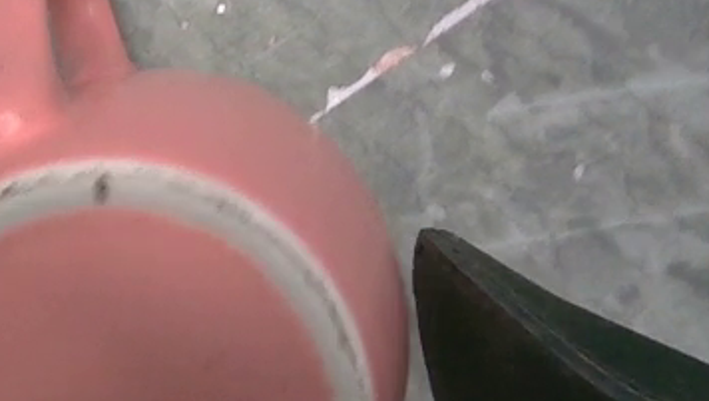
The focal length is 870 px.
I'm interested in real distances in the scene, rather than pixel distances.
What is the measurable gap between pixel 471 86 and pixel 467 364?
8.6cm

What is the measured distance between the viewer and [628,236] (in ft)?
0.670

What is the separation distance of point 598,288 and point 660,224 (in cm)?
1.9

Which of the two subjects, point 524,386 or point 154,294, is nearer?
point 154,294

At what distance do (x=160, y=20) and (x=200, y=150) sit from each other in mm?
107

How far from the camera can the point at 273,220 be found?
0.087 metres

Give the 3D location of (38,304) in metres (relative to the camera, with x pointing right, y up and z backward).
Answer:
(-0.032, -0.011, -0.084)

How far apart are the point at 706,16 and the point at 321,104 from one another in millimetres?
86

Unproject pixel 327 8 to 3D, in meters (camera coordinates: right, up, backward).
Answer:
(-0.006, 0.043, -0.193)

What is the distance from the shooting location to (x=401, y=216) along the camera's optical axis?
0.650 ft

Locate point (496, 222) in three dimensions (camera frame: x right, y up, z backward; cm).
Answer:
(3.0, -0.4, -20.1)

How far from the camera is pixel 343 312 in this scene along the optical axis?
0.089m

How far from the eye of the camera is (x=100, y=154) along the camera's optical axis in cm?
8.6

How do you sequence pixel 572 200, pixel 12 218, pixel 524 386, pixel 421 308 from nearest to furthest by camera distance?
pixel 12 218 < pixel 524 386 < pixel 421 308 < pixel 572 200

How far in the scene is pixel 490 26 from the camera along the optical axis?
7.77 inches

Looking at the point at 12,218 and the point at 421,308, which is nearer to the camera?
the point at 12,218

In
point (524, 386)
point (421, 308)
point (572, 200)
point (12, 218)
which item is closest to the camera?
point (12, 218)

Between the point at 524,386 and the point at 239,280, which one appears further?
the point at 524,386

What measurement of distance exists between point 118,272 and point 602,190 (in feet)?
0.464

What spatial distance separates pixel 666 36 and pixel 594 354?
124 mm

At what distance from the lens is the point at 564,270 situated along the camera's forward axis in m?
0.203

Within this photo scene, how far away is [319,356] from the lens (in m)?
0.089

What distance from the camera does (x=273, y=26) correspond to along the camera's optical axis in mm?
192
